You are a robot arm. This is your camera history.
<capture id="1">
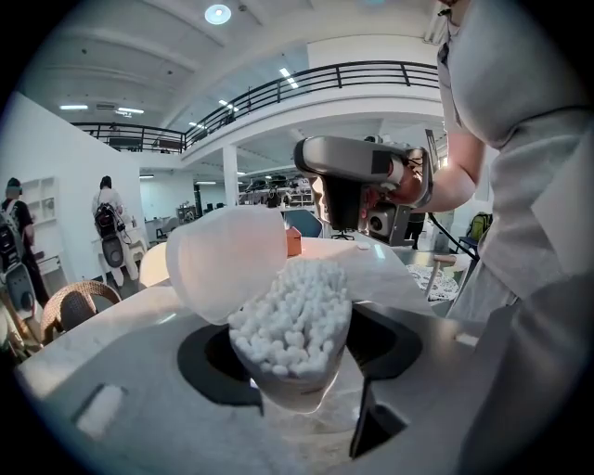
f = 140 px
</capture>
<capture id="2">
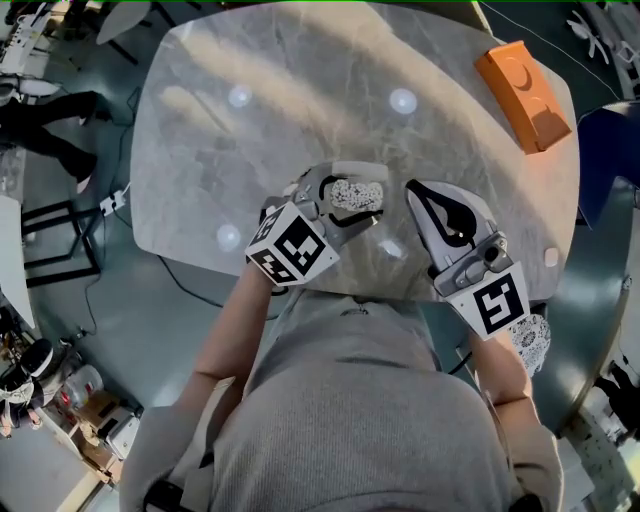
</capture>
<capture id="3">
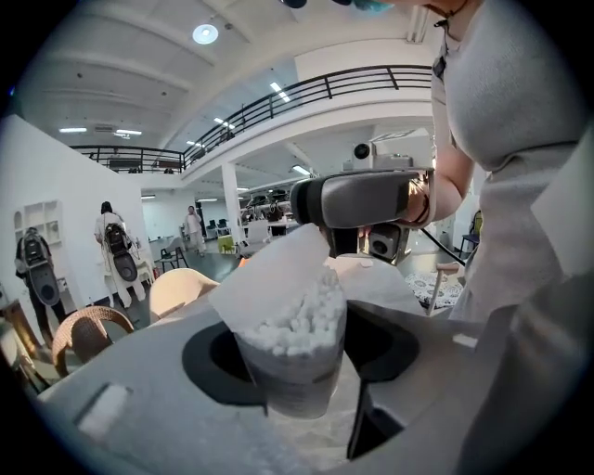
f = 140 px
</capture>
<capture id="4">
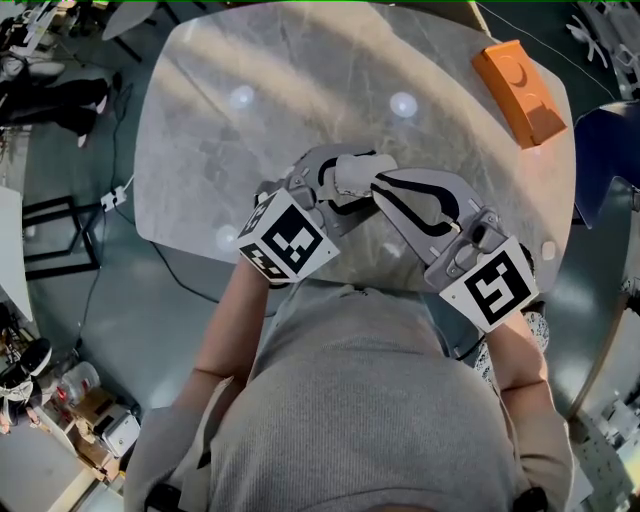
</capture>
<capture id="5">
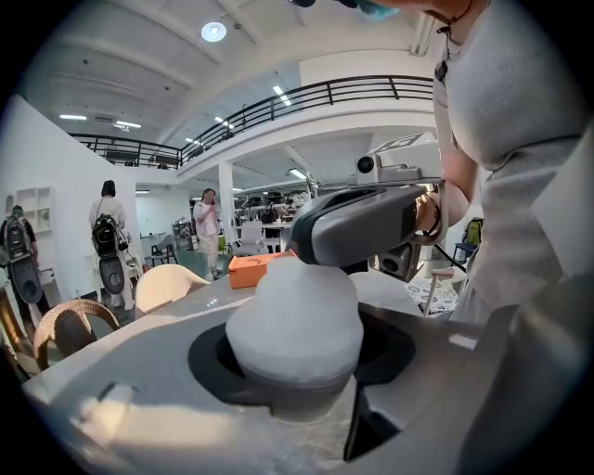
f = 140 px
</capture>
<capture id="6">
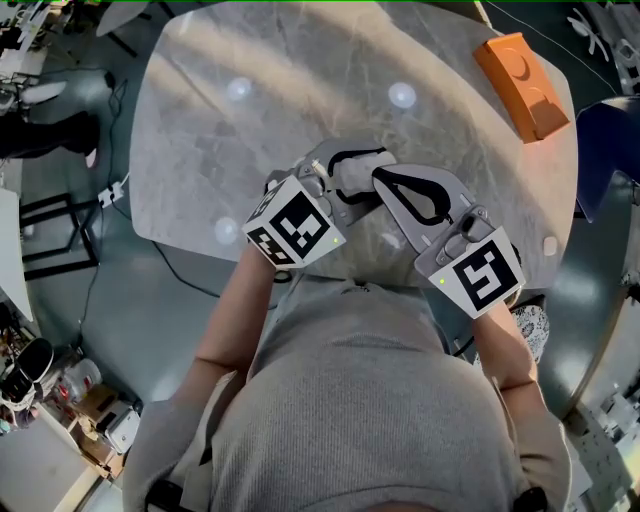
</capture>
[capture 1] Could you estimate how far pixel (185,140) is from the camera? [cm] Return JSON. {"result_cm": 348}
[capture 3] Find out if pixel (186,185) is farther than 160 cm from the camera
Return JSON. {"result": true}
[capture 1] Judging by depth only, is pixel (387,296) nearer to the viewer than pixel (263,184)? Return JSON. {"result": true}
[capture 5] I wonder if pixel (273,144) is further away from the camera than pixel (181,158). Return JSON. {"result": false}
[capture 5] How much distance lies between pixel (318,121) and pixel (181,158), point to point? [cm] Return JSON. {"result_cm": 476}
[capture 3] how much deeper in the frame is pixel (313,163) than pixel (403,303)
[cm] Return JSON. {"result_cm": 434}
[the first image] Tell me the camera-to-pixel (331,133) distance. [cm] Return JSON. {"result_cm": 305}
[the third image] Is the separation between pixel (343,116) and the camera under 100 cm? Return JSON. {"result": false}
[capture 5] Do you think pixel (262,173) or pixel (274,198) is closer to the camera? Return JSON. {"result": "pixel (274,198)"}
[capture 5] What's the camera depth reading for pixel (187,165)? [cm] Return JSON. {"result_cm": 329}
